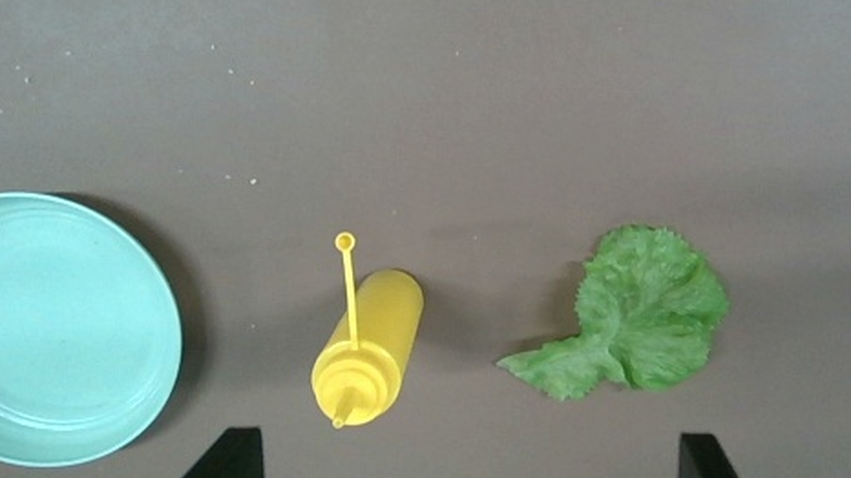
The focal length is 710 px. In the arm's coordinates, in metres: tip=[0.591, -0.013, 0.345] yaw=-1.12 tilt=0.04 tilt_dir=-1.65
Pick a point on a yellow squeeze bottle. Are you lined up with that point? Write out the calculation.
Yellow squeeze bottle: at (360, 369)
Going straight down, the gripper lands at: (488, 208)
Offset right in the image ≈ -0.067 m
Offset up in the image ≈ -0.060 m
Image right, in the arm's axes = (cos(yaw), sin(yaw)) = (cos(-1.12), sin(-1.12)) = (0.436, -0.900)
Image up, in the arm's axes = (-sin(yaw), cos(yaw)) = (0.900, 0.436)
Move = offset right × image right + offset up × image up = -0.067 × (0.436, -0.900) + (-0.060) × (0.900, 0.436) = (-0.083, 0.034) m
New position = tip + move = (0.591, -0.013) + (-0.083, 0.034) = (0.508, 0.021) m
Length of the move = √((-0.083)² + 0.034²) = 0.090 m
Lined up (within 0.02 m)? 0.090 ≥ 0.02, so no
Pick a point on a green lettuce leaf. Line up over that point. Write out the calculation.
Green lettuce leaf: at (652, 301)
Going straight down, the gripper lands at: (488, 208)
Offset right in the image ≈ 0.117 m
Offset up in the image ≈ -0.070 m
Image right, in the arm's axes = (cos(yaw), sin(yaw)) = (cos(-1.12), sin(-1.12)) = (0.436, -0.900)
Image up, in the arm's axes = (-sin(yaw), cos(yaw)) = (0.900, 0.436)
Move = offset right × image right + offset up × image up = 0.117 × (0.436, -0.900) + (-0.070) × (0.900, 0.436) = (-0.012, -0.136) m
New position = tip + move = (0.591, -0.013) + (-0.012, -0.136) = (0.579, -0.149) m
Length of the move = √((-0.012)² + (-0.136)²) = 0.137 m
Lined up before moving (within 0.02 m)? 0.137 ≥ 0.02, so no
